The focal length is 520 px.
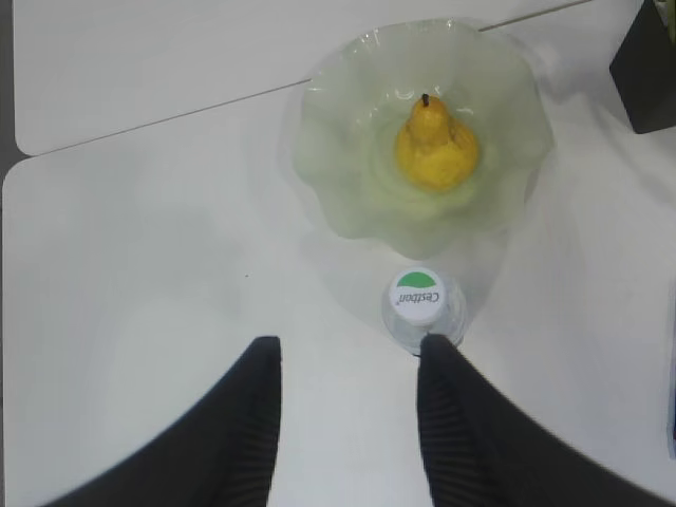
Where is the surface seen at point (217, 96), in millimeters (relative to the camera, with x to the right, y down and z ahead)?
(-131, -151, 562)

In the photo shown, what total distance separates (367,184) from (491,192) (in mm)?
114

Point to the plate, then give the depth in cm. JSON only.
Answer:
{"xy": [338, 180], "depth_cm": 47.7}

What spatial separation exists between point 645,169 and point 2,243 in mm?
643

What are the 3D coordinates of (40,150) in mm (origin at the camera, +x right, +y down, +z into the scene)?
(-335, -97, 590)

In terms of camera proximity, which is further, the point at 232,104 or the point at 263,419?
the point at 232,104

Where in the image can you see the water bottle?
(421, 306)

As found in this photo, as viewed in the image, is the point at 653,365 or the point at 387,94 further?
the point at 387,94

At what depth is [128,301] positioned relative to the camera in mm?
519

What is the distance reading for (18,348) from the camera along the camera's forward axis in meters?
0.53

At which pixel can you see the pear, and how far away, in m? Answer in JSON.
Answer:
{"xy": [435, 147], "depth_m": 0.425}

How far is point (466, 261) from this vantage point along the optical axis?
464mm

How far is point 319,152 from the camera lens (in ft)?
1.56

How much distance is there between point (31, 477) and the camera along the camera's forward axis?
19.42 inches

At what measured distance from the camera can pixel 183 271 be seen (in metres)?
0.52

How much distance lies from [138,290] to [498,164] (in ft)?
1.20

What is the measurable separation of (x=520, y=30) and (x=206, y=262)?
1.257ft

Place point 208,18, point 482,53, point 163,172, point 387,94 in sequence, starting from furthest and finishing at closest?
1. point 208,18
2. point 163,172
3. point 387,94
4. point 482,53

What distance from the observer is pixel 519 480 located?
0.218ft

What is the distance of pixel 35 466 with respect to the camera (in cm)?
49.5
